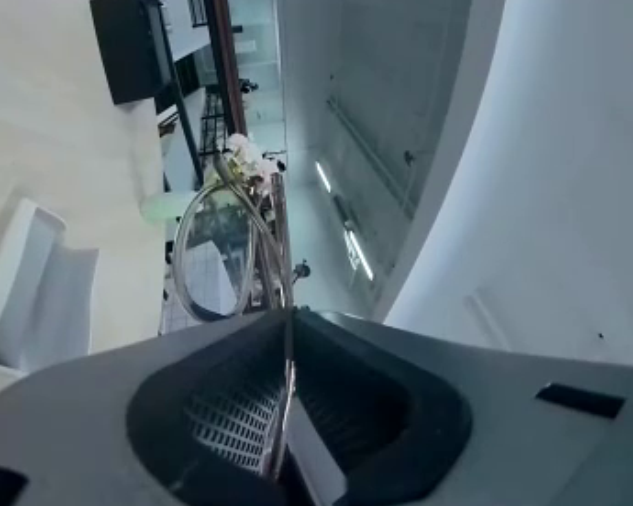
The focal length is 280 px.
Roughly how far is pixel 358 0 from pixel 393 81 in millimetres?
1691

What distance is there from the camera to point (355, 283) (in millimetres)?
5977

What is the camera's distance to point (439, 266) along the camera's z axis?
2.504 m

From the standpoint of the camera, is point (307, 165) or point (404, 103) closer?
point (404, 103)

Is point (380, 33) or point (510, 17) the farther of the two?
point (380, 33)

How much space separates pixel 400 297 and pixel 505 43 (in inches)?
90.33

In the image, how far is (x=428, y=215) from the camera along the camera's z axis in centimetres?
189.6

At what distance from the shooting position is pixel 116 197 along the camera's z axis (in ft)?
1.313

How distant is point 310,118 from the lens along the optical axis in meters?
5.800

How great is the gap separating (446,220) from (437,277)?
965mm

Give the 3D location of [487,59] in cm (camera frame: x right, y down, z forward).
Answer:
(81.9, -82.2, 96.9)

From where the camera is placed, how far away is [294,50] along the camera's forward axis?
4.462 metres

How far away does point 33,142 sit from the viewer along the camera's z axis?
19.9 cm

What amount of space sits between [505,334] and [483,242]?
1.526m

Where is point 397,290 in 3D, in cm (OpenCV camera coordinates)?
(77.0, 37.5, 271.4)

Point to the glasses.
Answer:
(217,253)

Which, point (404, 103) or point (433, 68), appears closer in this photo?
point (433, 68)

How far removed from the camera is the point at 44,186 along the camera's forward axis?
22.5 centimetres
